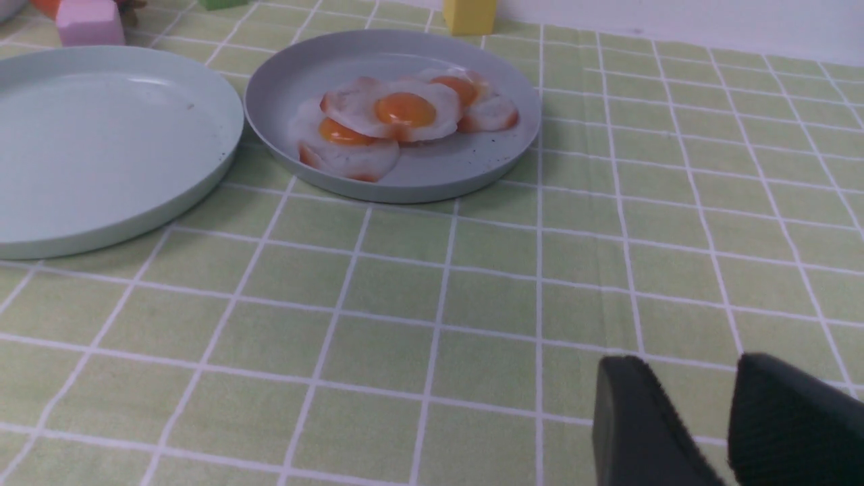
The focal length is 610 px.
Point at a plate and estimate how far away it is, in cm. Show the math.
Location: (445, 169)
Edge pixels: (245, 109), (539, 123)
Span in pixels = sqrt((539 - 245)^2 + (123 - 109)^2) = 294 px
True span: about 18.4 cm
Distance = focal length * true span / span in pixels = 610 * 18.4 / 294 = 38.2 cm
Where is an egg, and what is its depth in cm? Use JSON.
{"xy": [337, 150], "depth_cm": 36.3}
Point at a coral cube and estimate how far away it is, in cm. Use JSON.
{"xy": [97, 21], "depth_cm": 39.6}
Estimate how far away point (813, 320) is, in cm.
30.6
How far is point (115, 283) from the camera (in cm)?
28.8
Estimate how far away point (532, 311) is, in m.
0.295
